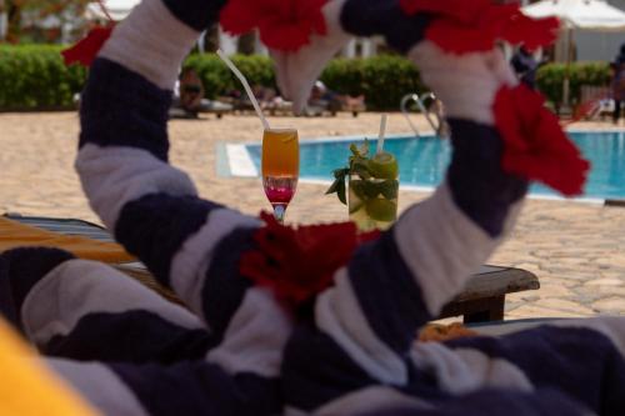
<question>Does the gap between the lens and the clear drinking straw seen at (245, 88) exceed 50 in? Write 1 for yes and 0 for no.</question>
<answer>1</answer>
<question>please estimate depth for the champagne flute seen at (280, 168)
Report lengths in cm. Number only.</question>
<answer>276.4</answer>
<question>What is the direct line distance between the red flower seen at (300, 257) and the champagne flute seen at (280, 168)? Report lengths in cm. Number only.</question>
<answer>104.4</answer>
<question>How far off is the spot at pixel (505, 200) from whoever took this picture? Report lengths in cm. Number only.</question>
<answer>163.1</answer>
